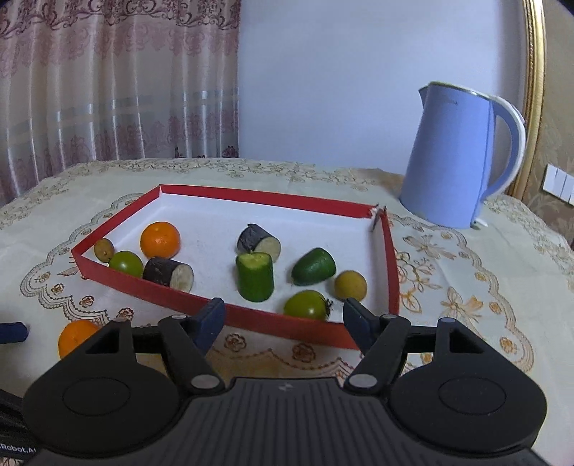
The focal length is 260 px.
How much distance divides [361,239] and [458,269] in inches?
5.08

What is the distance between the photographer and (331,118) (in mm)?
995

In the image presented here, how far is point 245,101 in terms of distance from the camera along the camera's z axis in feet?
3.790

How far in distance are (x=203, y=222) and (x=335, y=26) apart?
972 mm

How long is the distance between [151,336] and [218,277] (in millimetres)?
170

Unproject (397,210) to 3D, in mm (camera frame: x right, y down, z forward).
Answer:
(182, -45, 404)

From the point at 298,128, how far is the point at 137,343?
3.720 feet

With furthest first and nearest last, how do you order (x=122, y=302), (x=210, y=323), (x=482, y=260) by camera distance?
(x=482, y=260), (x=122, y=302), (x=210, y=323)

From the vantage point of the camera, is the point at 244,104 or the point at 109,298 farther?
the point at 244,104

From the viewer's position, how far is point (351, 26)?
76.1 cm

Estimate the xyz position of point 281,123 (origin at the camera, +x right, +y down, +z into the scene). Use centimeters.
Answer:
(-1.5, -50.7, 111.6)

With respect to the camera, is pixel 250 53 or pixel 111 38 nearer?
pixel 111 38

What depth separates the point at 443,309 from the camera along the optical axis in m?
0.220

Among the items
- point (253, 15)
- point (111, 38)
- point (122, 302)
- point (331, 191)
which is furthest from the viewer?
point (253, 15)

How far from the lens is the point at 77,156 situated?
0.694m

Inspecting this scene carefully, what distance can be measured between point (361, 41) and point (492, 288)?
0.960 m

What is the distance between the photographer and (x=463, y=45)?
0.576 metres

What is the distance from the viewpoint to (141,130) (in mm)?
843

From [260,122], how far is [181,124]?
364 mm

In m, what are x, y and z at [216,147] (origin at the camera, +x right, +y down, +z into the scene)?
(-0.337, -0.450, 1.244)

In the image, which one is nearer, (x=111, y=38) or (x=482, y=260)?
(x=482, y=260)

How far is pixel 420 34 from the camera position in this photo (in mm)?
644

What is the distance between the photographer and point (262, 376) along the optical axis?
0.165 m
